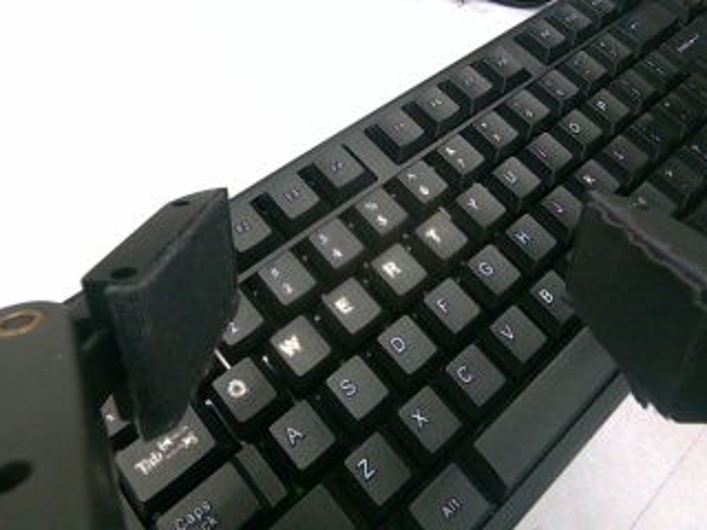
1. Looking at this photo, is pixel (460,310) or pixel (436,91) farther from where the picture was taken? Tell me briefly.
Pixel (436,91) is the farther one.
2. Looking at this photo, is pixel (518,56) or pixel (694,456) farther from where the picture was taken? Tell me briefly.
Pixel (518,56) is the farther one.
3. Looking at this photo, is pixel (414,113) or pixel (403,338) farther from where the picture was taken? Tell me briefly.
Pixel (414,113) is the farther one.
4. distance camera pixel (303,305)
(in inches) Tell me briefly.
Roughly 5.6 inches from the viewpoint.
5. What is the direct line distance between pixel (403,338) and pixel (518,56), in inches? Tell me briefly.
About 5.2 inches.
